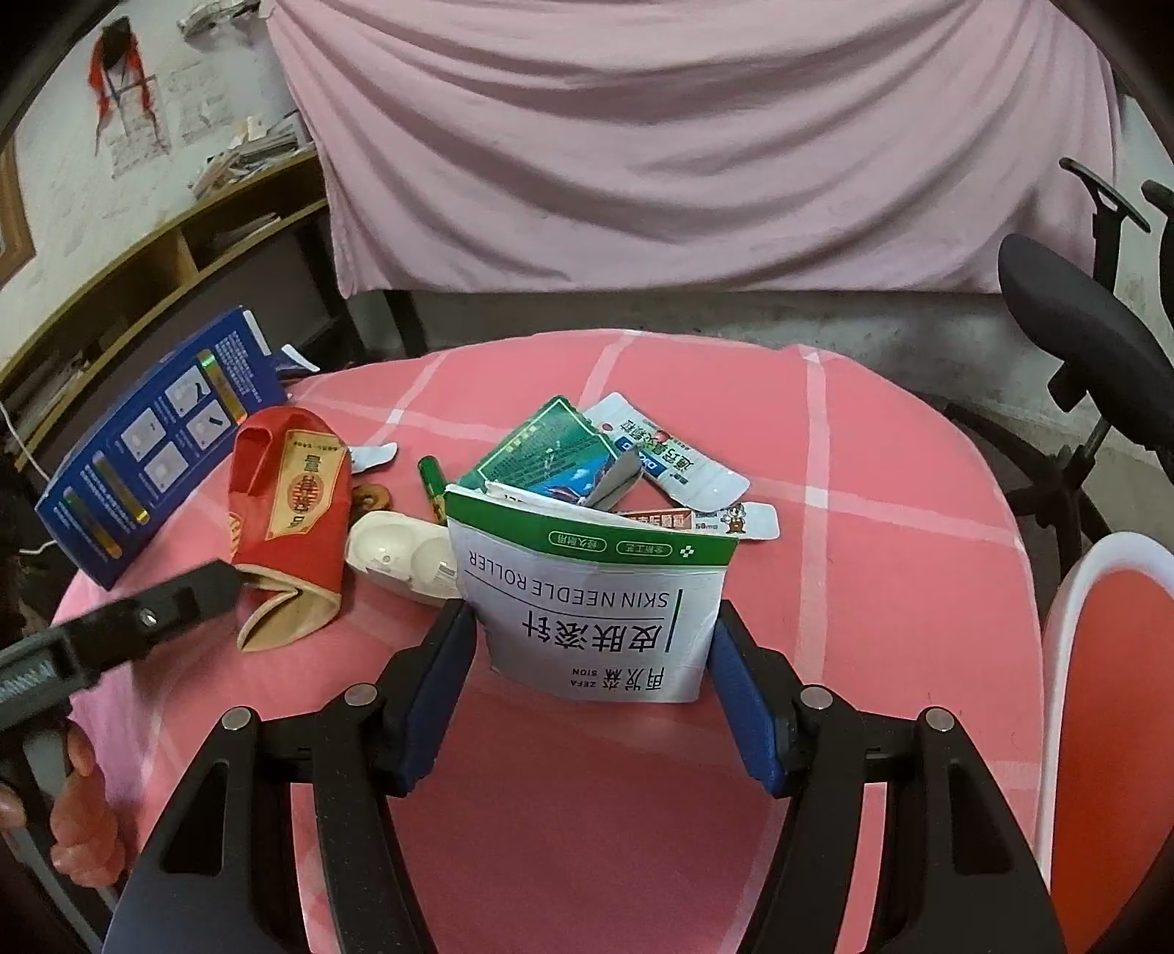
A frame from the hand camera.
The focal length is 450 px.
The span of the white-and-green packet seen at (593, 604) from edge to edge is 6.2cm.
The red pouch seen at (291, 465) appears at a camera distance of 14.6cm.
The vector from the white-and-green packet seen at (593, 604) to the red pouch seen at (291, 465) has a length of 12.8cm.
